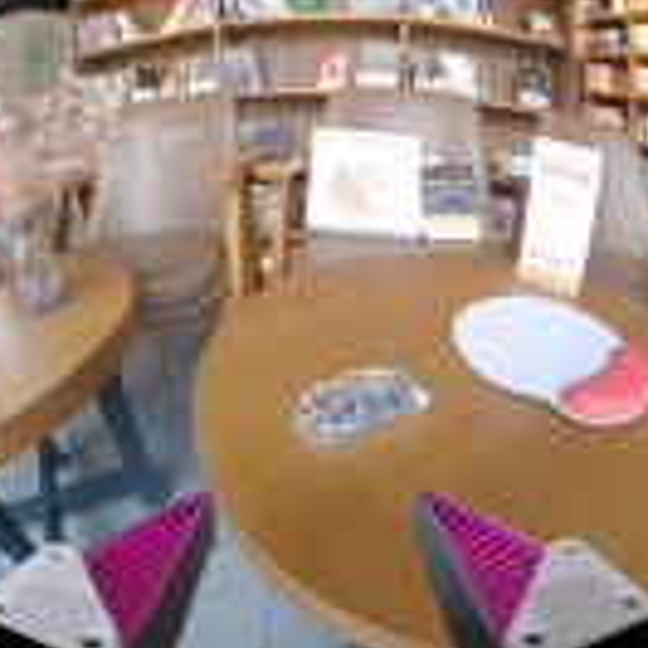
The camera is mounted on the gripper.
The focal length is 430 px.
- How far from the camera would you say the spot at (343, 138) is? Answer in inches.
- Approx. 42 inches
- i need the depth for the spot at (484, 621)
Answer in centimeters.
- Approx. 7 centimeters
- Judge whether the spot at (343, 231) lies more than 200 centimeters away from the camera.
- No
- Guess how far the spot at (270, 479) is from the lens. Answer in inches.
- Approx. 12 inches
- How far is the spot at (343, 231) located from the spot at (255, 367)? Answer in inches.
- Approx. 29 inches
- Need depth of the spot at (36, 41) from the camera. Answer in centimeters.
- Approx. 392 centimeters
